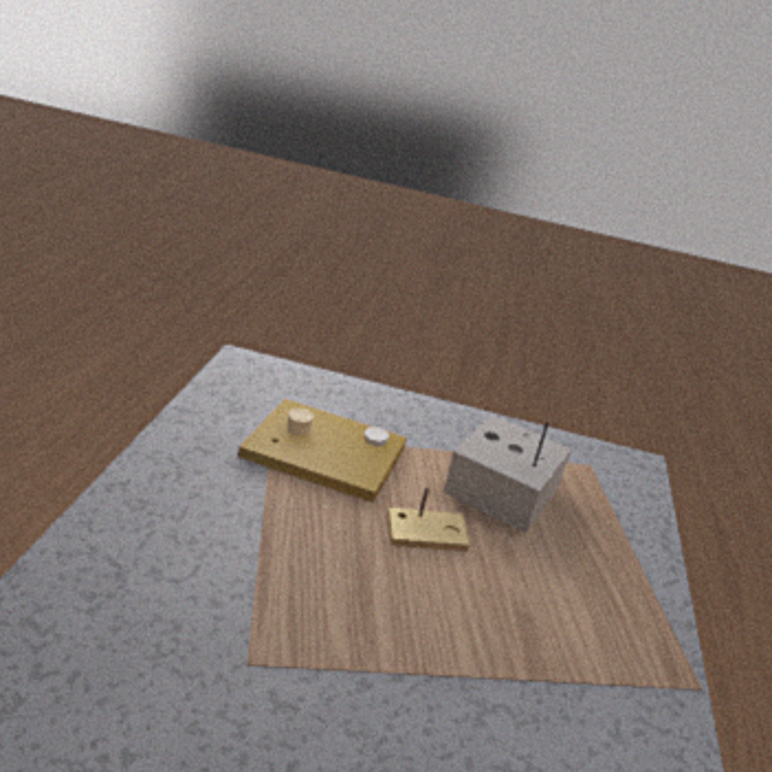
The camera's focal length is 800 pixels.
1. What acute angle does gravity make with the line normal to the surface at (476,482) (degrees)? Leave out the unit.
90
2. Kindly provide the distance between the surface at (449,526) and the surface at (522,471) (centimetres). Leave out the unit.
10.3
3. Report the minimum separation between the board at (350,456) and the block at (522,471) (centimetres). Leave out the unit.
6.6
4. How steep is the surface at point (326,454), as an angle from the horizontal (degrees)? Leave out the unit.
0
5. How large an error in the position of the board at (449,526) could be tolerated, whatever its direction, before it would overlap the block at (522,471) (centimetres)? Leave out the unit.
3.3
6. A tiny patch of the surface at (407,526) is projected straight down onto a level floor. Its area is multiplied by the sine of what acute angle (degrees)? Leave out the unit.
88
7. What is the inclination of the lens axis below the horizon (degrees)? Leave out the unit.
29
